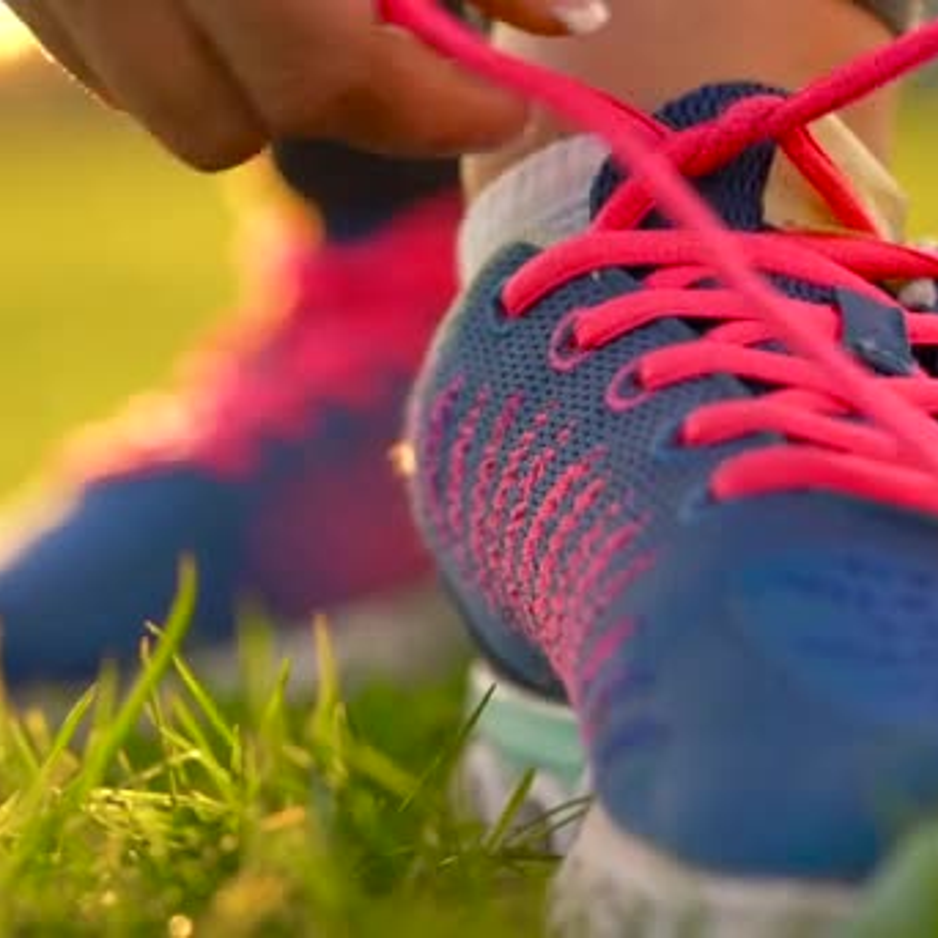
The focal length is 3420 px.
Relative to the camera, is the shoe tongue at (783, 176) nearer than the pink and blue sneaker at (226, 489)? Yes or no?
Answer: yes
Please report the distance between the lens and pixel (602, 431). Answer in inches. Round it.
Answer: 23
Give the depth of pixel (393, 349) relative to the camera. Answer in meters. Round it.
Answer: 0.88
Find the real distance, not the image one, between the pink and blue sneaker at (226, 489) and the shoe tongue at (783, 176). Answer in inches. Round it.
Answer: 11
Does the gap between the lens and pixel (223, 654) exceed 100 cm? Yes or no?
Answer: no
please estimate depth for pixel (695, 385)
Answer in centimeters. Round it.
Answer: 57
